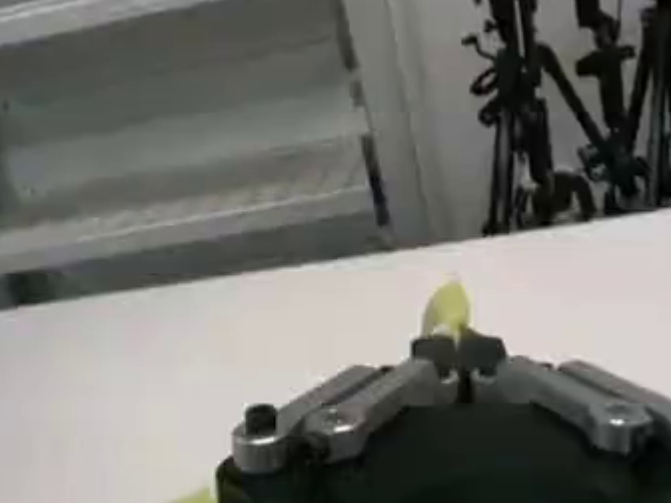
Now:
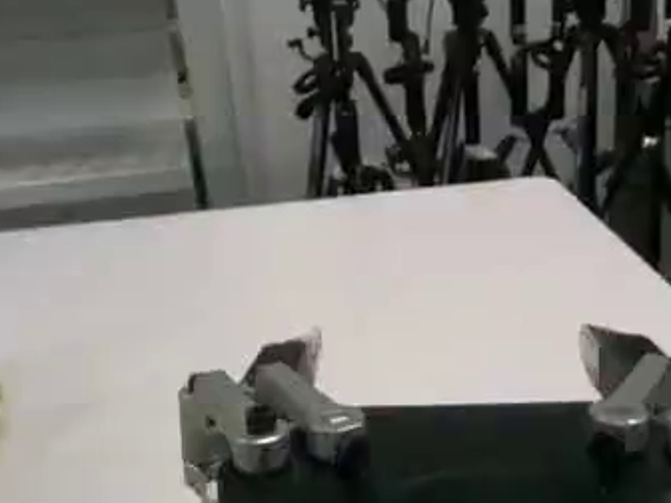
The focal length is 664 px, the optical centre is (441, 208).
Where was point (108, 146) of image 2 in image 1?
[287, 169]
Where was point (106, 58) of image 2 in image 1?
[281, 78]
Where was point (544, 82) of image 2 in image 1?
out of view
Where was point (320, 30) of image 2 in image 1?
[499, 23]
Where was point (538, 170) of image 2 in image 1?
out of view
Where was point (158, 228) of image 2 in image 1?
[341, 276]
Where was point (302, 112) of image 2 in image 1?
[486, 118]
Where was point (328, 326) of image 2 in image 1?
hidden
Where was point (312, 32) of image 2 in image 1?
[490, 26]
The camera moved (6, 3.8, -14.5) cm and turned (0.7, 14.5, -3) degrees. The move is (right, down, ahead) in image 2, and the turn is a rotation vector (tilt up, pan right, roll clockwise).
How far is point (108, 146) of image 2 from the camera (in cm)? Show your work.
Match in image 1: (287, 169)
Lens distortion: small
With the camera's turn undone = (287, 169) rotated by (-0.7, -14.5, 3) degrees = (97, 160)
Disparity in y = 160 - 146 = 14 px
Pixels from centre = 160 - 208 = -48 px
Depth = (focal length · move down - pixels from centre · move ahead) / disparity = (664 · 3.8 - (-48) · (-14.5)) / 14 = (2523.2 - 696) / 14 = 1827.2 / 14 = 130.5 cm
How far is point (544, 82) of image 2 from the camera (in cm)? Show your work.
Match in image 1: out of view, so can't triangulate
Depth ≈ 156.4 cm
